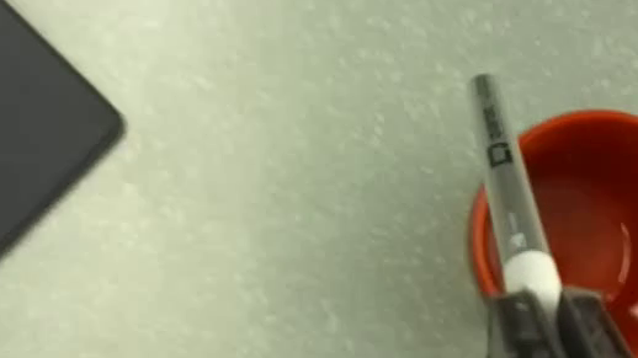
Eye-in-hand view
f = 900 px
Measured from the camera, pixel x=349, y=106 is 404 millimeters away.
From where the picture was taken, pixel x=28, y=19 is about 418 millimeters away.
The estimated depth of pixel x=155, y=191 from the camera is 406 millimeters.
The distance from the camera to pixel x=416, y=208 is 397 millimeters.
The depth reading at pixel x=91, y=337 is 400 millimeters.
